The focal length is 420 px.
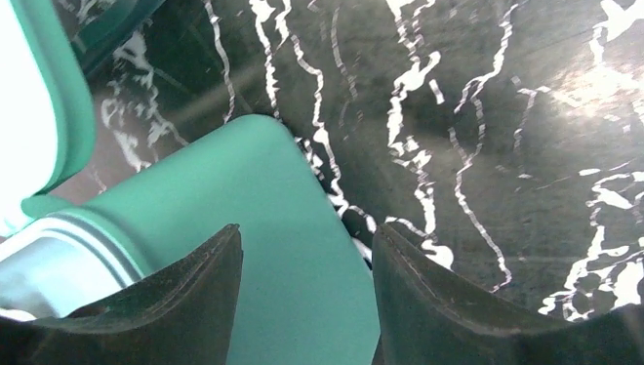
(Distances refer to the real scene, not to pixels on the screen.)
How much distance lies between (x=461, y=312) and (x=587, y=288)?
6.88 inches

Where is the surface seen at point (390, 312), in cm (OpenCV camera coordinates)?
(1.8, 3.5, 11.4)

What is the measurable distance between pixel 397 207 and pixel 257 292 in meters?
0.09

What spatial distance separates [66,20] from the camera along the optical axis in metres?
0.25

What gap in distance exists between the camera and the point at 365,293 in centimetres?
24.5

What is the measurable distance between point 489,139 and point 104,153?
249 millimetres

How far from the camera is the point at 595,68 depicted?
16.8 cm

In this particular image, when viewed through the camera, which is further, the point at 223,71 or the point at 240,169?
the point at 223,71

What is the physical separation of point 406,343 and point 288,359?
10.3 cm

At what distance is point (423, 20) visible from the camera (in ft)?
0.60

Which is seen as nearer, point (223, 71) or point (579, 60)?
point (579, 60)

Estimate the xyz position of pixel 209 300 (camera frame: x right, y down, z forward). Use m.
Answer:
(-0.027, 0.028, 0.100)

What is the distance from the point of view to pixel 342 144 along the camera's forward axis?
0.731ft

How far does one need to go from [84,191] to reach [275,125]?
18.9cm

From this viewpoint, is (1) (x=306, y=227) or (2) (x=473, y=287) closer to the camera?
(2) (x=473, y=287)

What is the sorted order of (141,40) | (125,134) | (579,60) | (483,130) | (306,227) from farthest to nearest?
(125,134) → (141,40) → (306,227) → (483,130) → (579,60)

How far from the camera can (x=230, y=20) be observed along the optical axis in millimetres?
214

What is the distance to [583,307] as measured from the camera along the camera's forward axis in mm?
215

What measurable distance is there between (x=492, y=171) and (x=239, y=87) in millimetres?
137

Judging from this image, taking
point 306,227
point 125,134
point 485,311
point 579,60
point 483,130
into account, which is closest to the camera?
point 485,311

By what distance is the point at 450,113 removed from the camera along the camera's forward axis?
19.6cm

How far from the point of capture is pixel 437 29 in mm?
182

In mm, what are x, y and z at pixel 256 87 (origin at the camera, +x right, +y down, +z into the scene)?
(-36, -51, 226)
